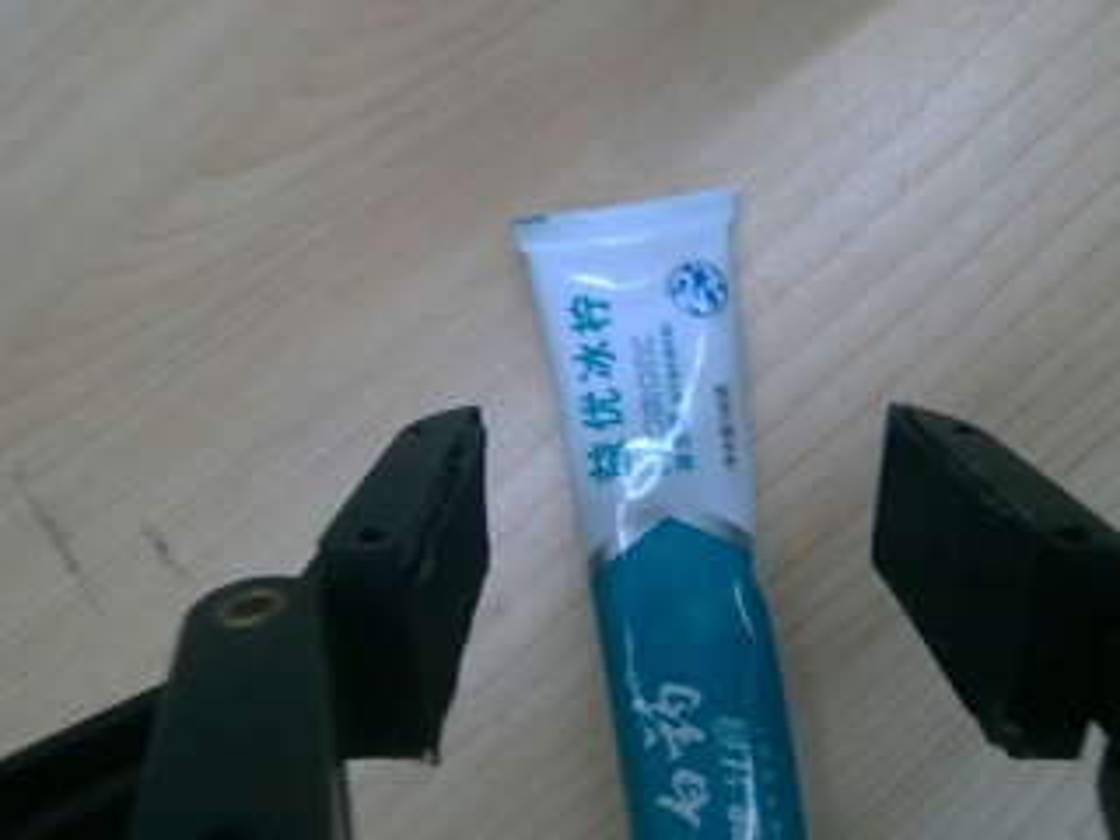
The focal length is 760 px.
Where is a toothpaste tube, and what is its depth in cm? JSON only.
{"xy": [631, 264], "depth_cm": 15.7}
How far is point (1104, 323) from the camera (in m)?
0.16
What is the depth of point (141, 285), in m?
0.18
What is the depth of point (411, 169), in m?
0.18
